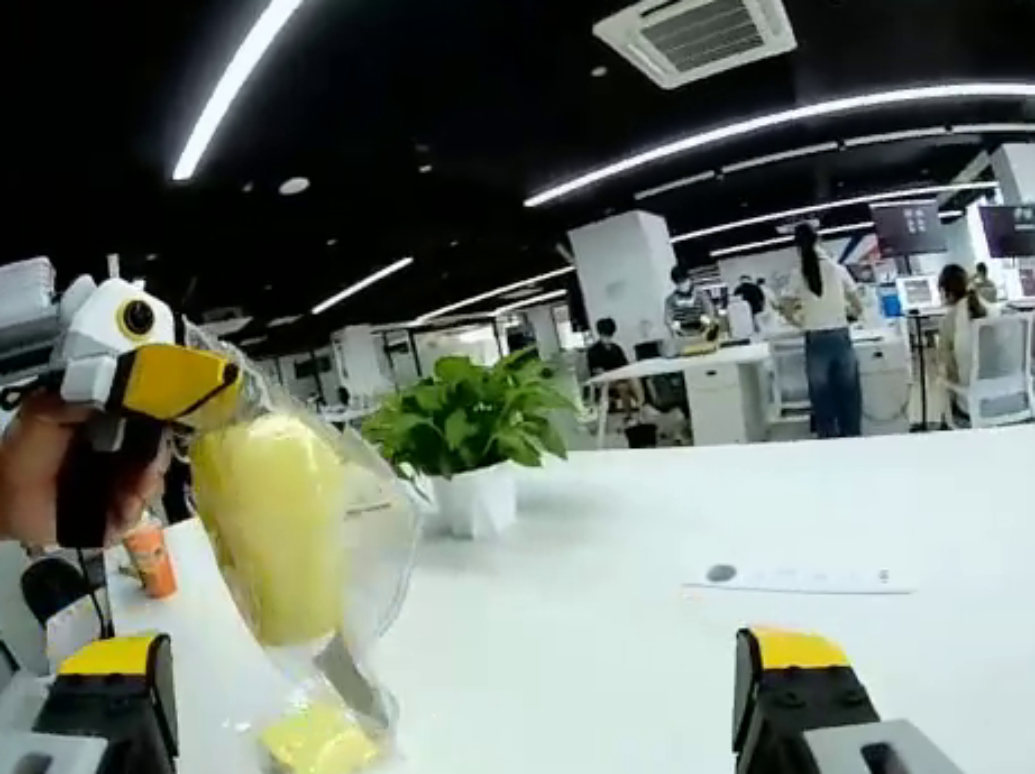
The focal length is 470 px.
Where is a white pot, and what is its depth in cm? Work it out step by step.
Pixel: (474, 501)
Edge pixels: (439, 513), (515, 496)
Span in pixels = √((515 - 439)² + (513 - 496)²) = 78 px
Physical span ≈ 14.1 cm
Depth = focal length × physical span / span in pixels = 470 × 14.1 / 78 = 85.0 cm
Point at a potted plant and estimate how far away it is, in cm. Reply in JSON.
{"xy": [474, 418], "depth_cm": 77.2}
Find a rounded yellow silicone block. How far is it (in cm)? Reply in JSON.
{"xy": [263, 474], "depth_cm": 12.7}
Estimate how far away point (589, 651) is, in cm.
43.4
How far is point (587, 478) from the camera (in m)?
1.020
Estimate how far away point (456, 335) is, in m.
5.834
